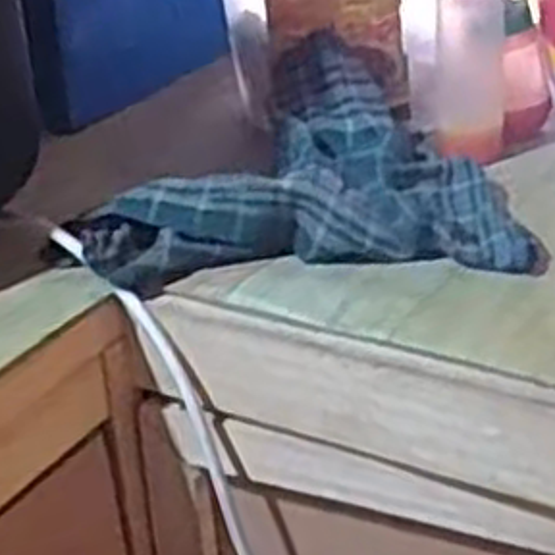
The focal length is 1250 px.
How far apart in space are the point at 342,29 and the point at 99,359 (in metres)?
0.353

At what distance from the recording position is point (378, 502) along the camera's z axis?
849 mm

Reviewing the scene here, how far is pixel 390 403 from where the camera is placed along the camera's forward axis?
0.795 meters

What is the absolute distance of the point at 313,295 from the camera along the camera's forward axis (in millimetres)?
851

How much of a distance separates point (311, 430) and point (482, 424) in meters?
0.134

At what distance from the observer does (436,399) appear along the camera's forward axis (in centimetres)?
77.0

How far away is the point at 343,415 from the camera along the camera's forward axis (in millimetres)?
822

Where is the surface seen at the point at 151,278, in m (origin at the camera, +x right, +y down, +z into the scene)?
(-0.086, 0.001, 0.867)

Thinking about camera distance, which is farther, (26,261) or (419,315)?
(26,261)

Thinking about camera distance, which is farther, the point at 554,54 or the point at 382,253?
the point at 554,54

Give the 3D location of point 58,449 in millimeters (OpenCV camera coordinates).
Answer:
(-147, 117, 859)

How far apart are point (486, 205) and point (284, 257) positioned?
161mm

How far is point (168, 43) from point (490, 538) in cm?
73.4

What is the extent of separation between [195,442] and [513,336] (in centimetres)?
24.3

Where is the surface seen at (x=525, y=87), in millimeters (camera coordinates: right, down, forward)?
(219, -168, 1087)

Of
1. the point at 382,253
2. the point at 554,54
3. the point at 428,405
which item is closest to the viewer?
the point at 428,405

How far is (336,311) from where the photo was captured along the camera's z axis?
834 mm

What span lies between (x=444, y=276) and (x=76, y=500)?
30.3 cm

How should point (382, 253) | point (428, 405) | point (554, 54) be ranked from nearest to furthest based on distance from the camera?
point (428, 405) < point (382, 253) < point (554, 54)

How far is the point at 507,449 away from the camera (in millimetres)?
757

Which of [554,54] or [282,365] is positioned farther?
[554,54]

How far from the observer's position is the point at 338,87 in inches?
39.98

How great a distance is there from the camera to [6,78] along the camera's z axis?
0.885 meters
